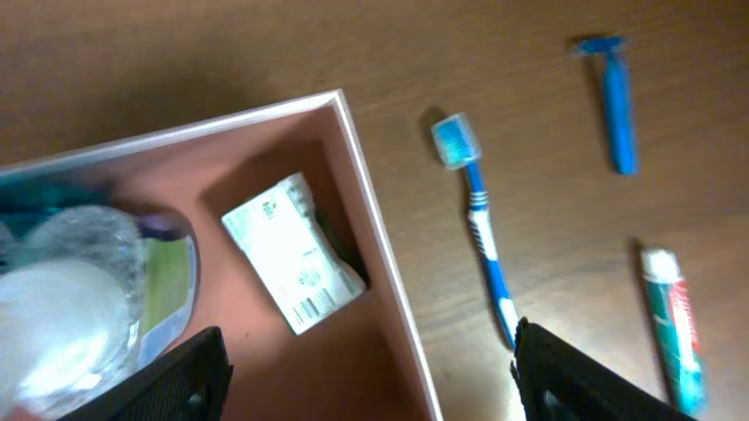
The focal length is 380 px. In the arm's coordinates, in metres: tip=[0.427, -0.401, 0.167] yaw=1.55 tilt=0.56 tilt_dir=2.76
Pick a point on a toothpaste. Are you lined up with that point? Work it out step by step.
Toothpaste: pixel (670, 305)
Spot straight below the gripper: (323, 280)
Error right in the picture ≈ 0.282 m
Error up in the picture ≈ -0.026 m
Picture right, in the arm's axes = (cos(yaw), sin(yaw)) = (cos(1.55), sin(1.55)) = (0.021, 1.000)
Picture up, in the arm's axes = (-sin(yaw), cos(yaw)) = (-1.000, 0.021)
Move = error right × picture right + error up × picture up = 0.282 × (0.021, 1.000) + (-0.026) × (-1.000, 0.021) = (0.032, 0.281) m
Goal = tip + move = (0.427, -0.401) + (0.032, 0.281) = (0.459, -0.120) m
Distance to move = √(0.032² + 0.281²) = 0.283 m
Lined up (within 0.02 m)? 0.283 ≥ 0.02, so no
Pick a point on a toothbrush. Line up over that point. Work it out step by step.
Toothbrush: pixel (459, 151)
Spot straight below the gripper: (323, 280)
Error right in the picture ≈ 0.097 m
Error up in the picture ≈ 0.090 m
Picture right, in the arm's axes = (cos(yaw), sin(yaw)) = (cos(1.55), sin(1.55)) = (0.021, 1.000)
Picture up, in the arm's axes = (-sin(yaw), cos(yaw)) = (-1.000, 0.021)
Move = error right × picture right + error up × picture up = 0.097 × (0.021, 1.000) + 0.090 × (-1.000, 0.021) = (-0.088, 0.099) m
Goal = tip + move = (0.427, -0.401) + (-0.088, 0.099) = (0.339, -0.302) m
Distance to move = √((-0.088)² + 0.099²) = 0.132 m
Lined up already (within 0.02 m)? 0.132 ≥ 0.02, so no
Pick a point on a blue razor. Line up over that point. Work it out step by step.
Blue razor: pixel (604, 46)
Spot straight below the gripper: (323, 280)
Error right in the picture ≈ 0.227 m
Error up in the picture ≈ 0.186 m
Picture right, in the arm's axes = (cos(yaw), sin(yaw)) = (cos(1.55), sin(1.55)) = (0.021, 1.000)
Picture up, in the arm's axes = (-sin(yaw), cos(yaw)) = (-1.000, 0.021)
Move = error right × picture right + error up × picture up = 0.227 × (0.021, 1.000) + 0.186 × (-1.000, 0.021) = (-0.181, 0.231) m
Goal = tip + move = (0.427, -0.401) + (-0.181, 0.231) = (0.246, -0.170) m
Distance to move = √((-0.181)² + 0.231²) = 0.293 m
Lined up already (within 0.02 m)? 0.293 ≥ 0.02, so no
